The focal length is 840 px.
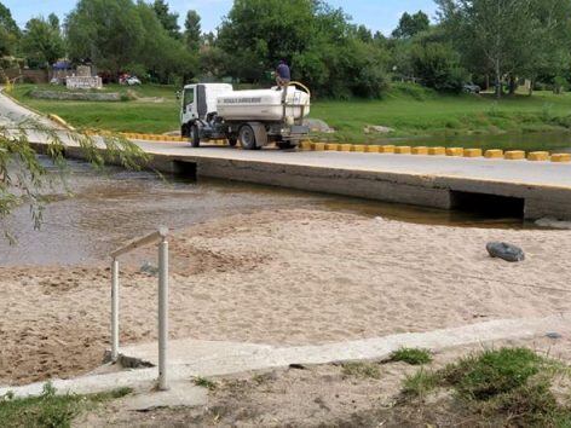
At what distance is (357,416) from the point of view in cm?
442

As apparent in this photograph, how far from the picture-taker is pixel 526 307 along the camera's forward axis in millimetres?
7959

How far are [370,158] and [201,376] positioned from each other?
1732 cm

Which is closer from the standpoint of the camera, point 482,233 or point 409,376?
point 409,376

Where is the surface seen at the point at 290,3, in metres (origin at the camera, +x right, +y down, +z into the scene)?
(0.43, -16.74, 66.33)

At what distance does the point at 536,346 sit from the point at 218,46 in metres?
66.1

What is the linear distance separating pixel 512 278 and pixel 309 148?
58.5 ft

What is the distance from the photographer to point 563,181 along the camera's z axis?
15.7 m

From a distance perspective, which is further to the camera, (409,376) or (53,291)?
(53,291)

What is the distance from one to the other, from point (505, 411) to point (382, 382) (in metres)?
0.86

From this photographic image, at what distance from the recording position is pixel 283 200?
18908mm

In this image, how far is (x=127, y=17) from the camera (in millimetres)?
74328

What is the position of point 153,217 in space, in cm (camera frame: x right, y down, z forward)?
(-258, 6, 1622)

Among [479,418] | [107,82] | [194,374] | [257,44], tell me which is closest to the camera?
[479,418]

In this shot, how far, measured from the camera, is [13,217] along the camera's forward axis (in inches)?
624

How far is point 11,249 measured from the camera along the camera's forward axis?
1262cm

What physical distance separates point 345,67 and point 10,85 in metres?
60.3

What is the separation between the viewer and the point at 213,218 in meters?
16.1

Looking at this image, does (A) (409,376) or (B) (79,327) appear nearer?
(A) (409,376)

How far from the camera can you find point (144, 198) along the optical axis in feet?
62.8

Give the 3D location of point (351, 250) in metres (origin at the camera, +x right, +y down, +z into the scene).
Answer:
(0.90, 0.50, 11.39)

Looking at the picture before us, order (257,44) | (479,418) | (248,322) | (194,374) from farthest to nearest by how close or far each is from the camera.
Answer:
1. (257,44)
2. (248,322)
3. (194,374)
4. (479,418)

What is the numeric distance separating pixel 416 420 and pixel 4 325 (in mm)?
4954
